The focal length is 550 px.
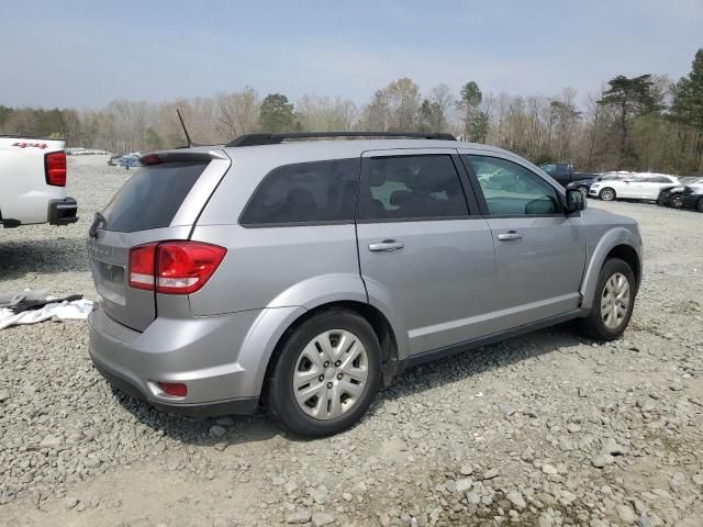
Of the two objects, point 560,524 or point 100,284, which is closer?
point 560,524

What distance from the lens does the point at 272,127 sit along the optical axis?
6322cm

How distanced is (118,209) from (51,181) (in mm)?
4089

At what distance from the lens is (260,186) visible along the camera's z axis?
9.98 ft

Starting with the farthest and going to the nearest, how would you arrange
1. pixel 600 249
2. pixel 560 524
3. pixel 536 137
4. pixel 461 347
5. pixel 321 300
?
pixel 536 137 > pixel 600 249 > pixel 461 347 > pixel 321 300 > pixel 560 524

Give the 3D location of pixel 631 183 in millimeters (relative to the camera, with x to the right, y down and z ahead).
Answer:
(14203, -4046, 27891)

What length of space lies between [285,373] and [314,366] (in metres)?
0.19

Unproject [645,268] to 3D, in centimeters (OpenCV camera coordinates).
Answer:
(467, 8, 873)

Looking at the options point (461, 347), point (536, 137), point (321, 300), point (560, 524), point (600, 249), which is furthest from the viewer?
point (536, 137)

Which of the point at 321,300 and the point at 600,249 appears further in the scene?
the point at 600,249

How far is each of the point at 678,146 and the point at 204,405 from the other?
63352mm

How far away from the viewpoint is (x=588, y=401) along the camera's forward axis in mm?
3793

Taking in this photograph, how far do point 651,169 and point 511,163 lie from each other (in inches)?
2447

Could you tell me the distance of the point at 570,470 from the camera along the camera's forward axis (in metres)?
3.00

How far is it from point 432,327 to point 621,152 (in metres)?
67.4

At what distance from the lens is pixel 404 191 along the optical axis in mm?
3592

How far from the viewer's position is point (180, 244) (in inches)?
110

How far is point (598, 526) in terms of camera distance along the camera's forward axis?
2.55 metres

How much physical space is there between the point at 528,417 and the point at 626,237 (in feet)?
7.46

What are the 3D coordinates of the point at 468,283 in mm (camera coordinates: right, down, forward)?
(796, 138, 3734)

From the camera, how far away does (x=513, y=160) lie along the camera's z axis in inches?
170

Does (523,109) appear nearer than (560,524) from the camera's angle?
No

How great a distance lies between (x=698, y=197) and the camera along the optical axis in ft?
77.3
